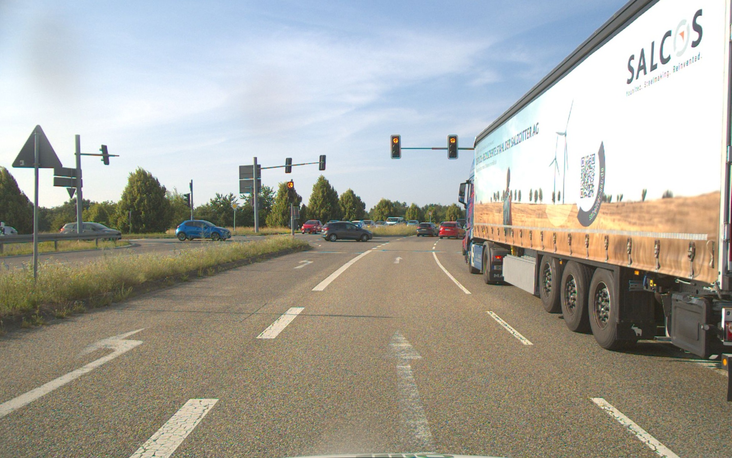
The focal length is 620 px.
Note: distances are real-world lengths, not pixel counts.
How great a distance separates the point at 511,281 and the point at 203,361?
8287 mm

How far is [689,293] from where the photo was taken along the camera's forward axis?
6885 millimetres

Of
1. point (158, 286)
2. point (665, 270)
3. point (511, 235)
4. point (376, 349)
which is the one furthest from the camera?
point (158, 286)

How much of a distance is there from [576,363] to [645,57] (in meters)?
3.32

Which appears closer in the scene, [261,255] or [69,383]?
[69,383]

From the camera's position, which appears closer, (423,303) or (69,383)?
(69,383)

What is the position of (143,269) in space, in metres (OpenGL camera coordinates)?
(-5.39, -1.00, -14.48)

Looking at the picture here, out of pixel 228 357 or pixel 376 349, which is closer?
pixel 228 357

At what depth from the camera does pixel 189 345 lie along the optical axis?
7520mm

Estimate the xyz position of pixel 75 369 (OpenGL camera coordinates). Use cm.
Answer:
(-301, -140, -625)

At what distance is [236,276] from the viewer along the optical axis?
56.3 ft

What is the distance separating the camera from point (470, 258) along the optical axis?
19.8 meters

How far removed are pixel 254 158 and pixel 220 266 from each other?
43.0 metres

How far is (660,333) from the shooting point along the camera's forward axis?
23.3 feet

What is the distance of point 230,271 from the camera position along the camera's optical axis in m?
19.0

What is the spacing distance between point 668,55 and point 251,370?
5.30 metres

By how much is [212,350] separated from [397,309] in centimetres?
438

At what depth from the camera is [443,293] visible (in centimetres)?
1381

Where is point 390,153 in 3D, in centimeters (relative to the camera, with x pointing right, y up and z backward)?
(118, 443, -3974)

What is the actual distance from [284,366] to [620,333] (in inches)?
157

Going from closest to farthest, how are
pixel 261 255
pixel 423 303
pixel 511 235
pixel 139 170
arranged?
pixel 423 303 → pixel 511 235 → pixel 261 255 → pixel 139 170

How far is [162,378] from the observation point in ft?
19.6

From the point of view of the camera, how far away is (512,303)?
12.3m
